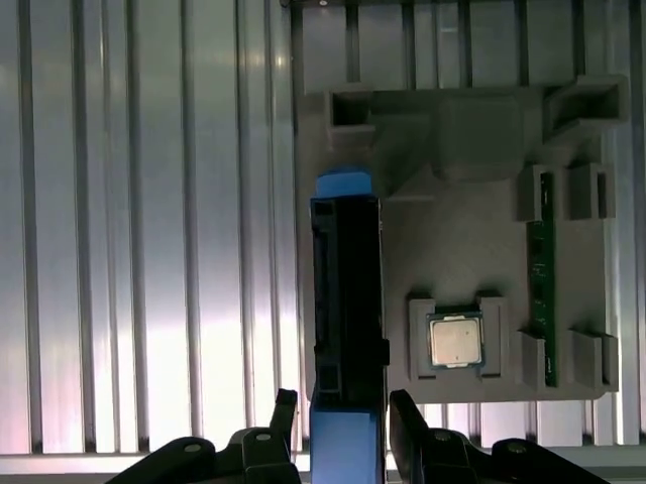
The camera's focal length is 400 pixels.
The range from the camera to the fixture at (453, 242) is 27.4 centimeters.
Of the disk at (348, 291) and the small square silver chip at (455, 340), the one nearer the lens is the disk.
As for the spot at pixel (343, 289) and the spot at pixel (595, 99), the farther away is the spot at pixel (595, 99).
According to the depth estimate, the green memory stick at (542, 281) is 25.7 centimeters from the camera.
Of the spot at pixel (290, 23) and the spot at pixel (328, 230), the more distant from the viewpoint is the spot at pixel (290, 23).
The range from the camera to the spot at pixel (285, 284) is 28.5 centimeters.
